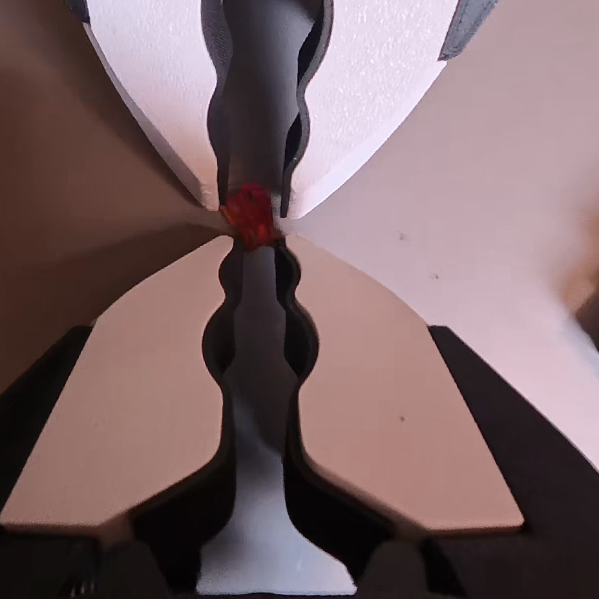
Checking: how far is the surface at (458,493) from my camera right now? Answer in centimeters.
7.0 centimeters

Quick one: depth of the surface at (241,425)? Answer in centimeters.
14.8 centimeters

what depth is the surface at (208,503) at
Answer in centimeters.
7.2 centimeters

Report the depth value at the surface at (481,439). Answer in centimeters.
7.7 centimeters

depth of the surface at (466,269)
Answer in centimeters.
15.0 centimeters

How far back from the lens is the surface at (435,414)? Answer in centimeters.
8.1 centimeters

